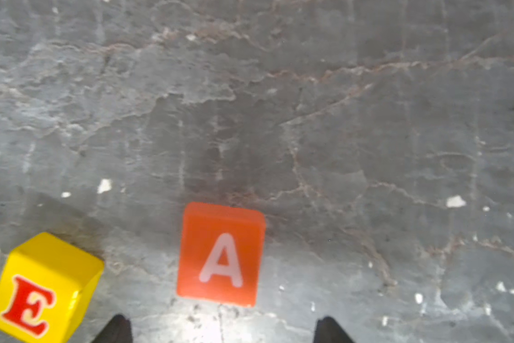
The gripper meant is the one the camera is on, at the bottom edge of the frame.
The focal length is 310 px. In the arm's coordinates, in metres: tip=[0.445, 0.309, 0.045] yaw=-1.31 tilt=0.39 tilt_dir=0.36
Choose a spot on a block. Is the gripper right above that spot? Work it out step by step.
Block: at (222, 254)
Spot straight below the gripper: (230, 309)
Error right in the image ≈ -0.003 m
Error up in the image ≈ 0.018 m
Image right, in the arm's axes = (cos(yaw), sin(yaw)) = (cos(-1.31), sin(-1.31)) = (0.258, -0.966)
Image up, in the arm's axes = (-sin(yaw), cos(yaw)) = (0.966, 0.258)
Move = error right × image right + error up × image up = -0.003 × (0.258, -0.966) + 0.018 × (0.966, 0.258) = (0.017, 0.008) m
Target = tip + move = (0.445, 0.309) + (0.017, 0.008) = (0.462, 0.317) m
Distance to move = √(0.017² + 0.008²) = 0.019 m
Lined up (within 0.02 m)? 0.019 < 0.02, so yes
